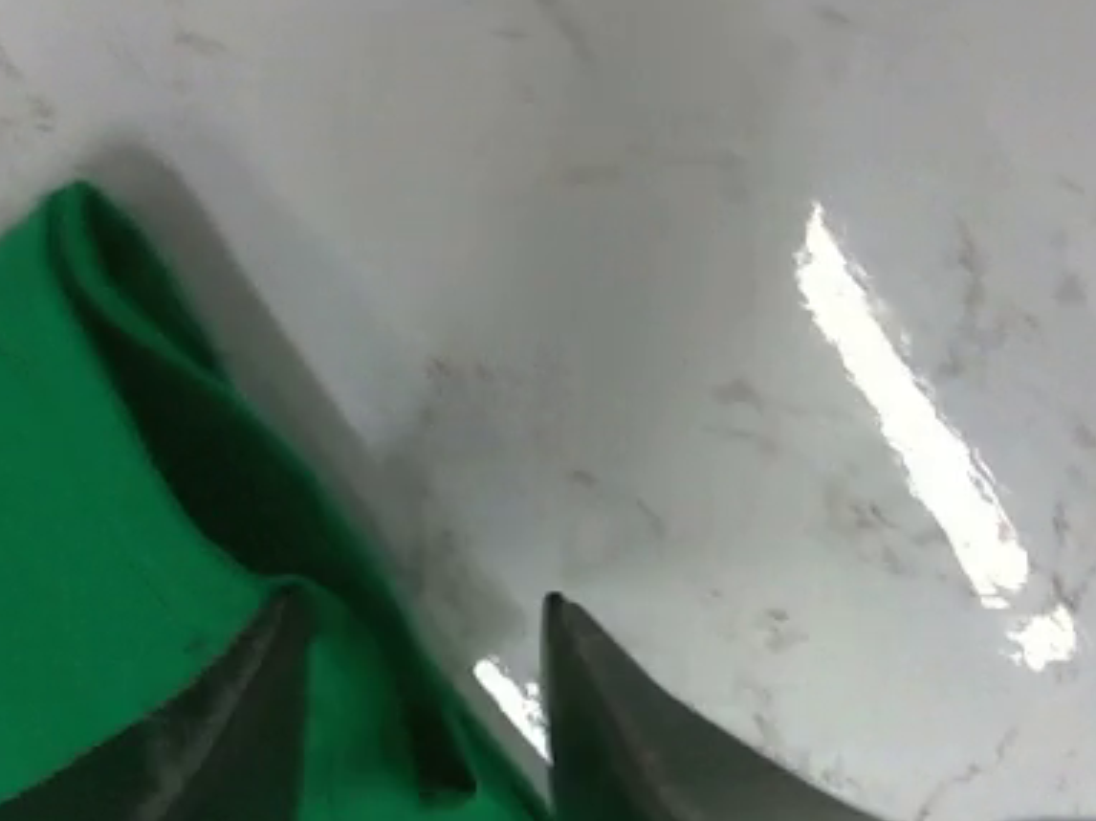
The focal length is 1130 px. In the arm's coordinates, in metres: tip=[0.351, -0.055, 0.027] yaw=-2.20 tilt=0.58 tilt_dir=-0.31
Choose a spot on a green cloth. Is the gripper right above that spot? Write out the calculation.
Green cloth: pixel (35, 512)
Spot straight below the gripper: (446, 579)
Error right in the image: about -0.062 m
Error up in the image: about 0.008 m
Image right, in the arm's axes = (cos(yaw), sin(yaw)) = (cos(-2.20), sin(-2.20)) = (-0.589, -0.808)
Image up, in the arm's axes = (-sin(yaw), cos(yaw)) = (0.808, -0.589)
Move = error right * image right + error up * image up = -0.062 * (-0.589, -0.808) + 0.008 * (0.808, -0.589) = (0.043, 0.045) m
Target = tip + move = (0.351, -0.055) + (0.043, 0.045) = (0.394, -0.010) m
Distance to move = sqrt(0.043^2 + 0.045^2) = 0.062 m
Lined up (within 0.02 m)? 0.062 >= 0.02, so no
